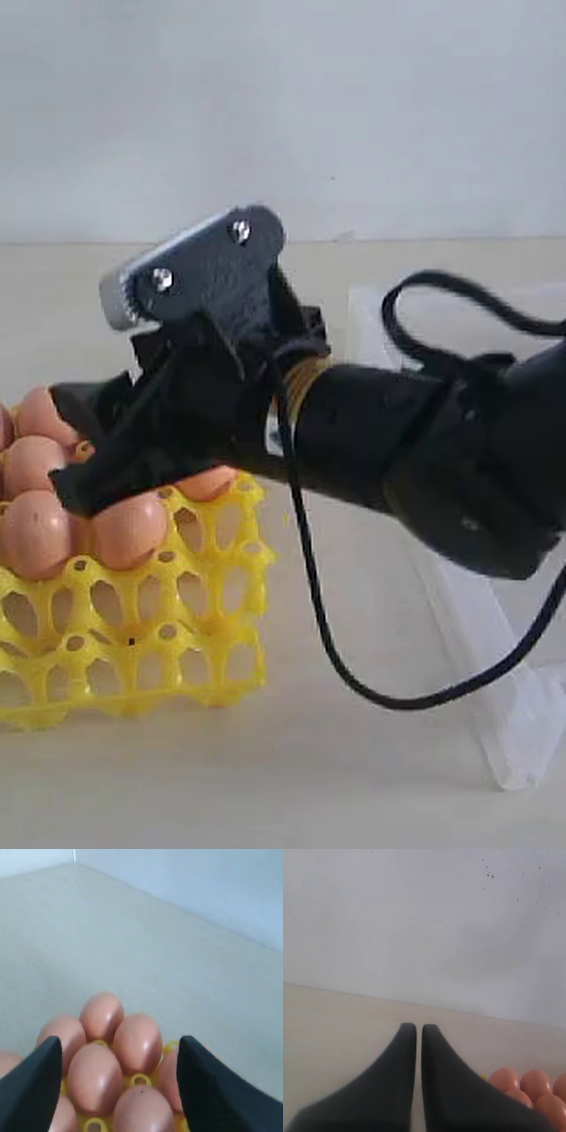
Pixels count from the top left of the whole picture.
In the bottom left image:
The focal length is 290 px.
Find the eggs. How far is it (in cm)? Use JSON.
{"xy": [95, 1075], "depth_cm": 20.5}
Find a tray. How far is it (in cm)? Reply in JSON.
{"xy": [141, 1079], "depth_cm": 22.6}
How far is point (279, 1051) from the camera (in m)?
0.309
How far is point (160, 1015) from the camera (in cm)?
35.1
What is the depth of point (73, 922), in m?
0.529
